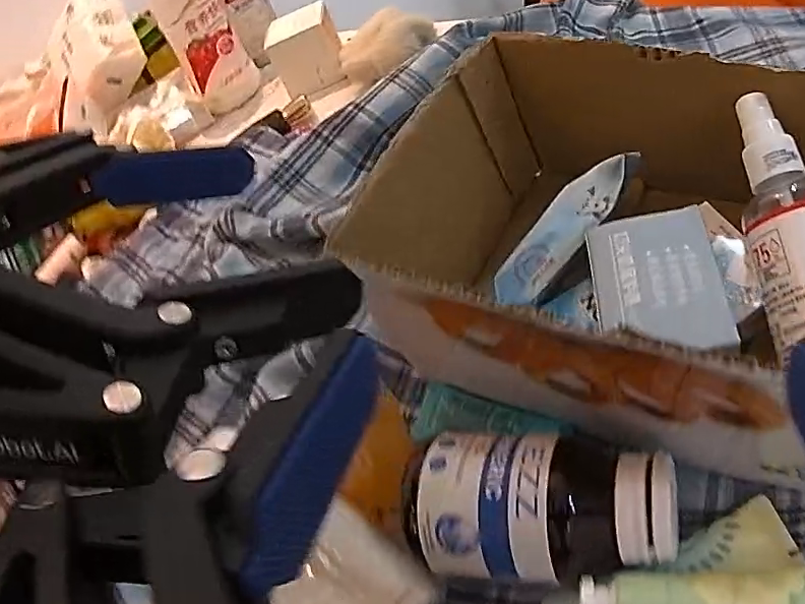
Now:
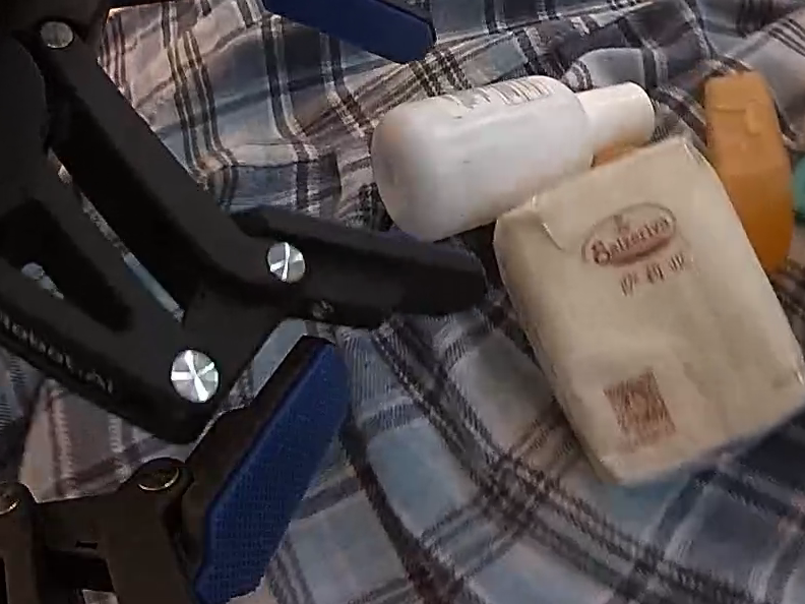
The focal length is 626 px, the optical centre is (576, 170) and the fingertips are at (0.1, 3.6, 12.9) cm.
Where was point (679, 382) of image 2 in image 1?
out of view
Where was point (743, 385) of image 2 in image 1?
out of view
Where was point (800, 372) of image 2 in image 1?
[415, 586]
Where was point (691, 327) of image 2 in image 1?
[337, 582]
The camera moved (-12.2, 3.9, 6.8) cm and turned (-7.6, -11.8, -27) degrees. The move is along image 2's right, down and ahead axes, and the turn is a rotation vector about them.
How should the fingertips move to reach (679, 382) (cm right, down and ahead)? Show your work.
In image 1: out of view, so can't triangulate
Estimated depth: about 13.4 cm
Right of the camera: about 2.3 cm
Down from the camera: about 4.8 cm
From the fingertips = (right, down, depth) - fingertips = (2.3, 4.8, 13.4) - (0.1, 3.6, 12.9) = (2.2, 1.2, 0.5) cm
Would closing now pinch that exact spot? maybe
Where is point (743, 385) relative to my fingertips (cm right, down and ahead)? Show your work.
In image 1: out of view, so can't triangulate
Estimated depth: about 13.1 cm
Right of the camera: about 3.7 cm
Down from the camera: about 4.8 cm
From the fingertips = (right, down, depth) - fingertips = (3.7, 4.8, 13.1) - (0.1, 3.6, 12.9) = (3.6, 1.2, 0.2) cm
Would closing now pinch that exact spot? maybe
